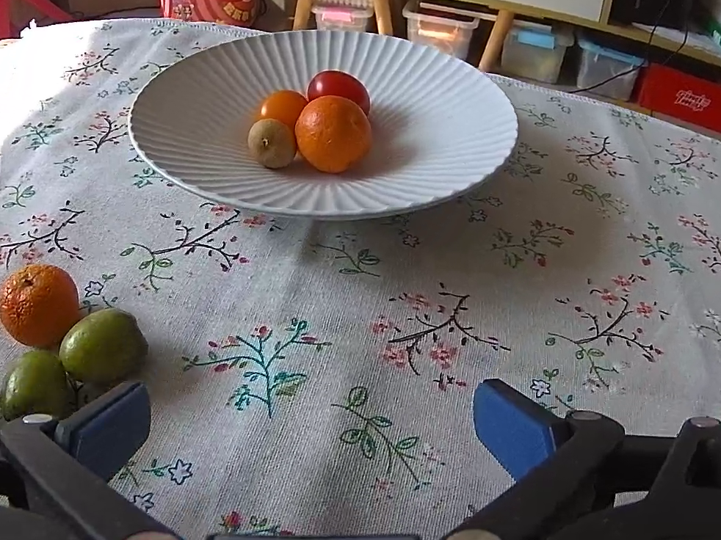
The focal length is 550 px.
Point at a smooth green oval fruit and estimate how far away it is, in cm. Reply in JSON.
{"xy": [105, 348], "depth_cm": 18.9}
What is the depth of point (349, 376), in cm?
20.1
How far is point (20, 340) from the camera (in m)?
0.20
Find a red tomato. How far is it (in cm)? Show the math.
Pixel: (330, 84)
Opposite edges: (310, 82), (369, 96)
Size in the image = sqrt((369 - 310)^2 + (96 - 82)^2) = 61 px
Physical size ≈ 3.4 cm
Distance from the camera = focal length * physical size / size in the image = 550 * 3.4 / 61 = 30.7 cm
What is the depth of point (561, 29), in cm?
103.7
